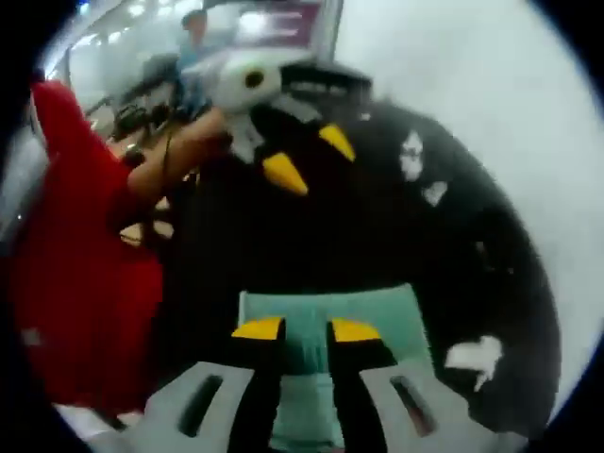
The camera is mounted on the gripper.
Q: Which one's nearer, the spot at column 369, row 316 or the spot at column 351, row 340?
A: The spot at column 351, row 340
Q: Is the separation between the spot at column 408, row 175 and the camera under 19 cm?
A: No
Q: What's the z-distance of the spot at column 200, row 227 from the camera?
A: 19.9 cm
